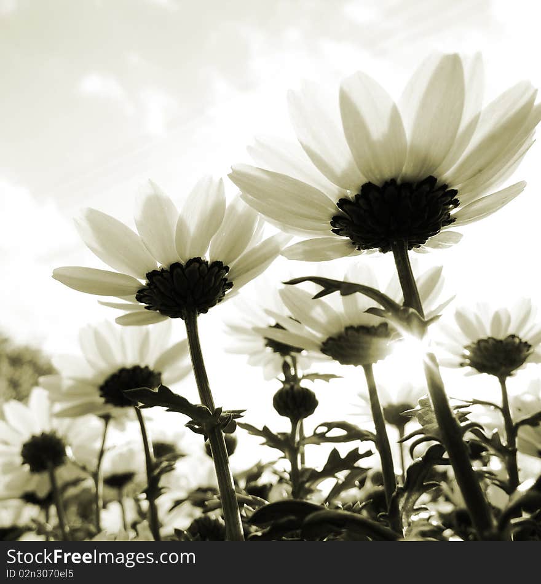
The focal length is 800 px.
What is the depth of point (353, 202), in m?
0.136
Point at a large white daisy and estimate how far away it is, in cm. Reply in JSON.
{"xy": [392, 160], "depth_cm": 13.0}
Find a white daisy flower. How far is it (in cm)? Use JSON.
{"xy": [173, 254], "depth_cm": 15.5}
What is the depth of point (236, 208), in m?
0.155
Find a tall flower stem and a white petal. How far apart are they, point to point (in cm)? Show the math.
Tall flower stem: at (446, 411), depth ≈ 11.3 cm
White petal: at (432, 114), depth ≈ 12.5 cm
Difference in the image plane ≈ 4.5 cm
Depth difference = 12.5 − 11.3 = 1.2 cm
Distance = √(difference in the image plane² + depth difference²) = √(4.5² + 1.2²) = 4.7 cm
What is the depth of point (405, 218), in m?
0.133
